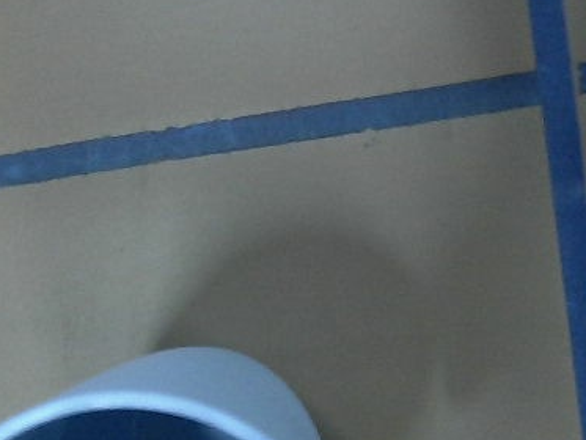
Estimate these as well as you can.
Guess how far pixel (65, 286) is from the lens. 9.0 inches.
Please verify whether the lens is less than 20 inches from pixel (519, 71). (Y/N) Y.
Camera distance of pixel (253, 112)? 8.7 inches.
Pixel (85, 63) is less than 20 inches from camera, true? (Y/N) Y.
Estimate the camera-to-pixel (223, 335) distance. 8.8 inches.
